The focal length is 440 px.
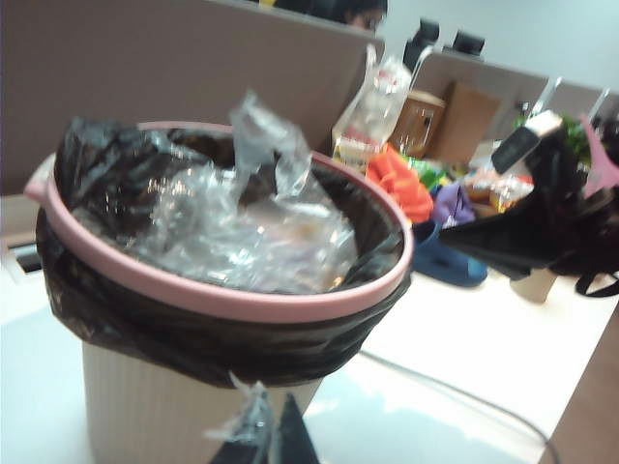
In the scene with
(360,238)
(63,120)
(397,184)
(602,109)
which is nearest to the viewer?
(360,238)

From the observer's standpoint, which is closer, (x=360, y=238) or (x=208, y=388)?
(x=208, y=388)

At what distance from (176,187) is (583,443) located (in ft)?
5.97

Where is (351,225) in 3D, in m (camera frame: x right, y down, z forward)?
(0.031, -0.007, 0.396)

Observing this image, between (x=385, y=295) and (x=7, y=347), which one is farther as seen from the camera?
(x=7, y=347)

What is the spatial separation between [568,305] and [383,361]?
1.683 ft

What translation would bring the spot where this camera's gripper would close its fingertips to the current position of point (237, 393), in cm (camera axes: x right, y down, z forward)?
(-4.2, 6.5, 18.7)

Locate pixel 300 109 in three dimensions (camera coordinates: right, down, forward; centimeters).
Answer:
(-3.7, -26.2, 93.1)

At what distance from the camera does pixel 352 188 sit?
401 mm

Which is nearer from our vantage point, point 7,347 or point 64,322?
point 64,322

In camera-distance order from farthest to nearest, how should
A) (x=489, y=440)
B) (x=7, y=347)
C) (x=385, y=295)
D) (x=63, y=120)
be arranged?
1. (x=63, y=120)
2. (x=489, y=440)
3. (x=7, y=347)
4. (x=385, y=295)

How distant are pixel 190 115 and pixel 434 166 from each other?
0.84m

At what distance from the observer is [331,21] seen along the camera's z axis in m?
2.08

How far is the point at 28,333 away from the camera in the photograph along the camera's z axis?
47.6 centimetres

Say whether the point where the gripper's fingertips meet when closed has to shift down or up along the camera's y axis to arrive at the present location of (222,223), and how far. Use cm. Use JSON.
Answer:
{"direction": "up", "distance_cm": 4.5}

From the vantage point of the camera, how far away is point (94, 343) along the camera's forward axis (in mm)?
231

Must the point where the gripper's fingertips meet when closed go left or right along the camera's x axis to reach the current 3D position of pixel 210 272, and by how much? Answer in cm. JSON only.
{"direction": "left", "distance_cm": 4.7}

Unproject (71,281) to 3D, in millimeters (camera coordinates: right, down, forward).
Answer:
(-131, 26, 234)

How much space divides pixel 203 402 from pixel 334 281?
0.12m

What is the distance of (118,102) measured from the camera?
642mm

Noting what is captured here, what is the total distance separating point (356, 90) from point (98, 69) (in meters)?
0.60

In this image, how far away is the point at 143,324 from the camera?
229 millimetres

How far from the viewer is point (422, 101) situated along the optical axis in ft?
3.57

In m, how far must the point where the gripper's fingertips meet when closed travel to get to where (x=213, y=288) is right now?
0.13

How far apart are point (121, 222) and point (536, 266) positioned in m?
0.30

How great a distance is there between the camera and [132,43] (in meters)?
0.61

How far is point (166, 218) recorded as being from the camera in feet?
1.07
